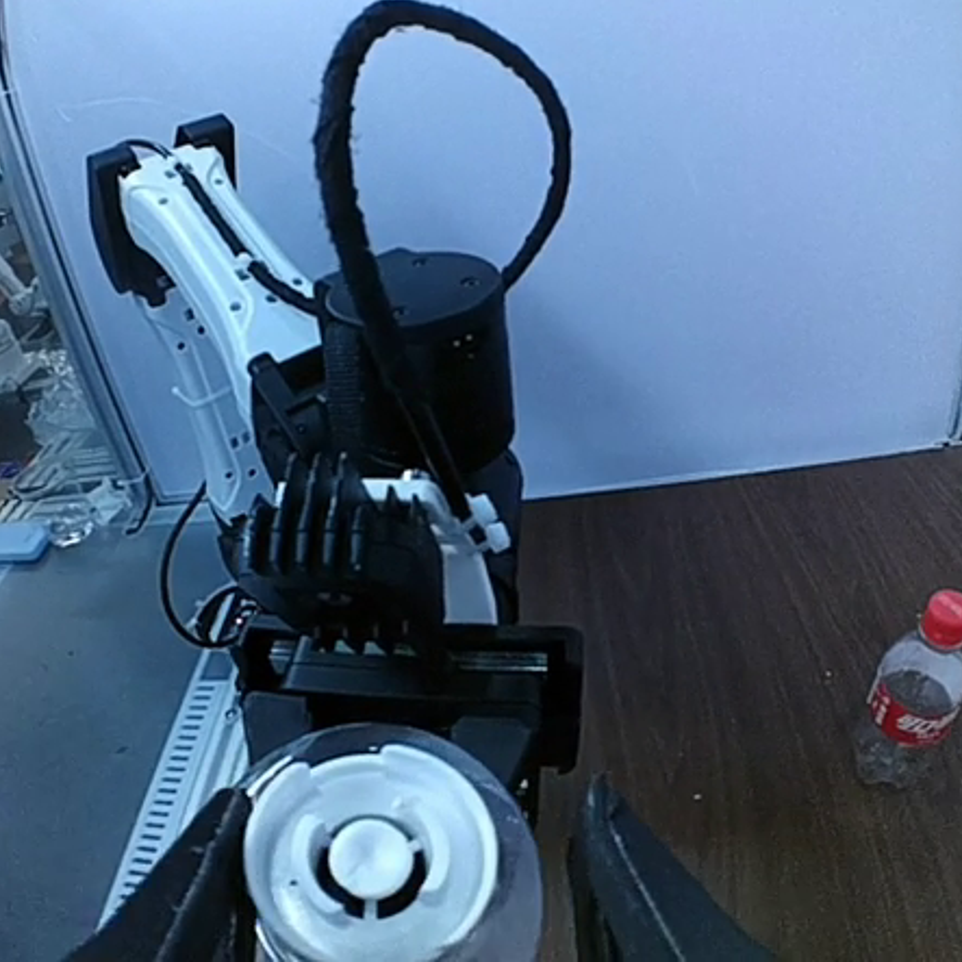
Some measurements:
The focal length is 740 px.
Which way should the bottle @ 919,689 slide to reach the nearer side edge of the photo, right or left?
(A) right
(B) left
(A) right
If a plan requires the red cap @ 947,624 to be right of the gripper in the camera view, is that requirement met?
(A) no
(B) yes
(B) yes
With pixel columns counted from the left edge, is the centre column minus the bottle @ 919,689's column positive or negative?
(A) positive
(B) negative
(B) negative
